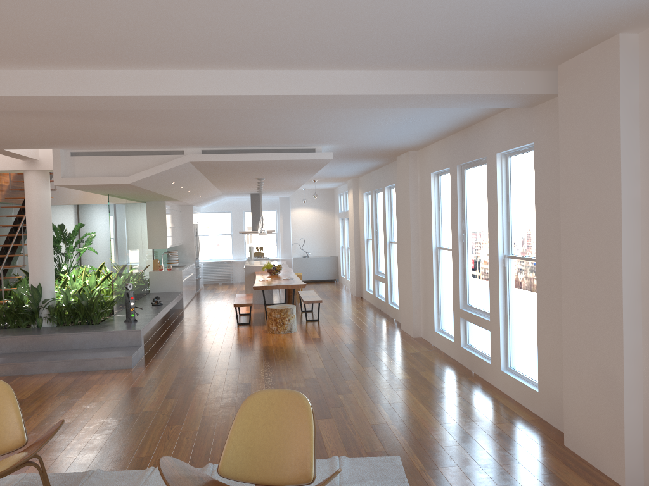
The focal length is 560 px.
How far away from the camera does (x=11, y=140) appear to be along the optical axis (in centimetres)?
609

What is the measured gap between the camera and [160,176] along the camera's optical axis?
24.0 ft

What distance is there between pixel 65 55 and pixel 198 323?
23.1ft

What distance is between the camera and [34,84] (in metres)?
3.78

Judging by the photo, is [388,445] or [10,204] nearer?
[388,445]

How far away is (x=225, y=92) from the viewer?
3935 mm

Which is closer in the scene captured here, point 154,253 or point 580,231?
point 580,231

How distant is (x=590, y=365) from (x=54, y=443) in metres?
4.12

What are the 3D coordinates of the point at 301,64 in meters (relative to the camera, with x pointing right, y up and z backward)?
(-0.16, 1.22, -3.85)

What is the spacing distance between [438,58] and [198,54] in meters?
1.59

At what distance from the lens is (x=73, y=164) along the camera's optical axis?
22.8 feet

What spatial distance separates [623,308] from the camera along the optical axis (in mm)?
3450

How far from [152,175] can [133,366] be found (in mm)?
2367

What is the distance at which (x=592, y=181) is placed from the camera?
3708 mm

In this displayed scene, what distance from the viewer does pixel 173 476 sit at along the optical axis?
280 cm

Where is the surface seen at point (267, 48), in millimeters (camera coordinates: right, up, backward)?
(-354, 1204, -3471)

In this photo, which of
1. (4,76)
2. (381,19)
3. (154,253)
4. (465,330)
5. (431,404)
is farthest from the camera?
(154,253)

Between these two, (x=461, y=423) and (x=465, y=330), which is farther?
(x=465, y=330)

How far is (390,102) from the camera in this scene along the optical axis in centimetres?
436

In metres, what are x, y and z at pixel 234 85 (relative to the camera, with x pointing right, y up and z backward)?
(-0.63, 1.10, -3.94)

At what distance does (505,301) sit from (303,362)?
2642mm

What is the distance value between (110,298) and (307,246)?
8359 mm

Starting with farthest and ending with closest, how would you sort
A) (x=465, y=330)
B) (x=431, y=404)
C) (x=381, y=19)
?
1. (x=465, y=330)
2. (x=431, y=404)
3. (x=381, y=19)
